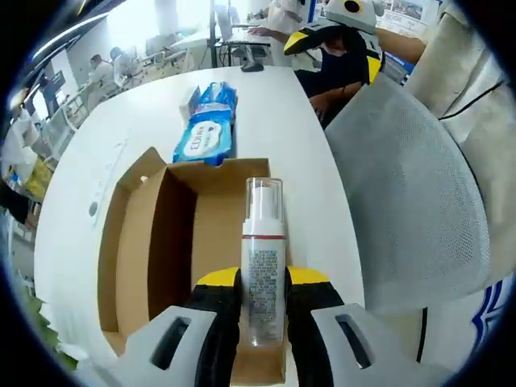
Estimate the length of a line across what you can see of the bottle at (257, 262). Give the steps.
Physical span ~ 2.7 cm
Opposite edges: (241, 262), (285, 262)
Span in pixels = 285 - 241 = 44 px
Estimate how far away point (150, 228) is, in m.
0.18
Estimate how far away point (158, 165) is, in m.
0.23
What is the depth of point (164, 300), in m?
0.16
